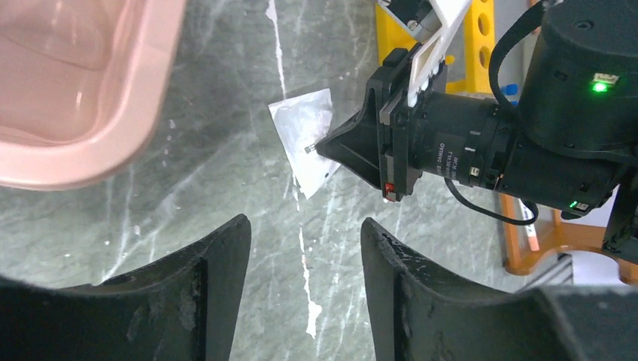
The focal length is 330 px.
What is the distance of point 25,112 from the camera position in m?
0.20

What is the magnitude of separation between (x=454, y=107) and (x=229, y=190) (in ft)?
0.60

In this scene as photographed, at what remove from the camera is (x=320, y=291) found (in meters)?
0.33

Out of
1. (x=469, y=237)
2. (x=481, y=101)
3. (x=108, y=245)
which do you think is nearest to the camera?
(x=481, y=101)

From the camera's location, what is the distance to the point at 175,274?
79 mm

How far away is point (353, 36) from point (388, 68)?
155mm

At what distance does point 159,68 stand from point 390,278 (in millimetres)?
100

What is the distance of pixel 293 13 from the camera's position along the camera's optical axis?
30.2cm

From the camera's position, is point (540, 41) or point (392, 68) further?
point (392, 68)

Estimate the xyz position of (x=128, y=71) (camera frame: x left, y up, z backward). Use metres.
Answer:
(0.062, 0.036, -0.105)

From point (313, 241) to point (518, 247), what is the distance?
386 millimetres

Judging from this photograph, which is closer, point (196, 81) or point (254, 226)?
point (196, 81)

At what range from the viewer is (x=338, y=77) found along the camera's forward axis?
1.093 feet

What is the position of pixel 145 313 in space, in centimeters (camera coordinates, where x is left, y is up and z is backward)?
(3.1, -2.4, -5.8)

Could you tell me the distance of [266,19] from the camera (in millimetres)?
287

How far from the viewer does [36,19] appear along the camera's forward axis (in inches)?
7.74

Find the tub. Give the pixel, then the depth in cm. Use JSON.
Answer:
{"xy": [75, 113], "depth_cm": 21.0}

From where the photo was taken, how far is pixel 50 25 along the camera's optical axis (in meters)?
0.20
